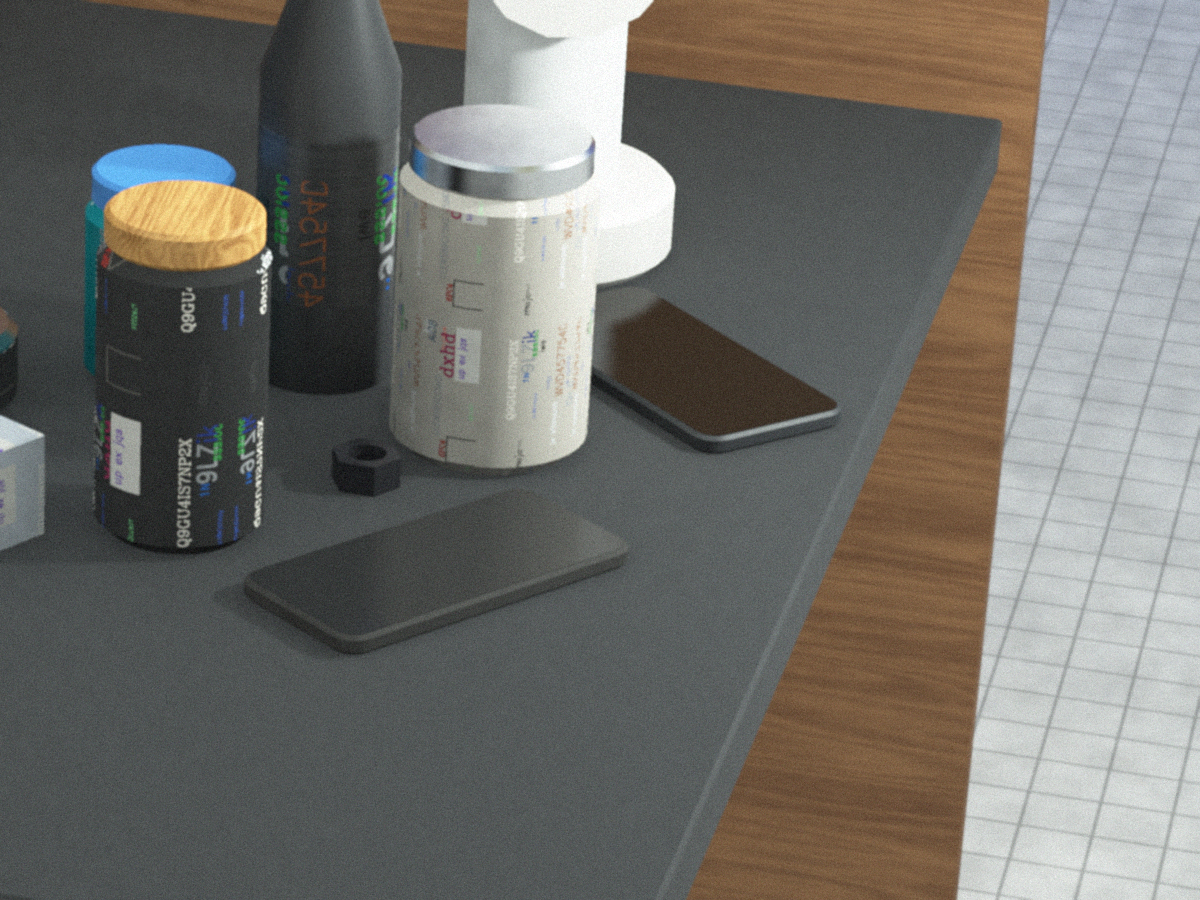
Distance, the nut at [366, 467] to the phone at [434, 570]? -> about 0.09 meters
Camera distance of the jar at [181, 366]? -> about 1.74 meters
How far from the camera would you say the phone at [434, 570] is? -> about 1.77 meters
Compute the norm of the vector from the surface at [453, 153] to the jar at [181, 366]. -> about 0.16 meters
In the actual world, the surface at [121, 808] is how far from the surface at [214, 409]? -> about 0.22 meters
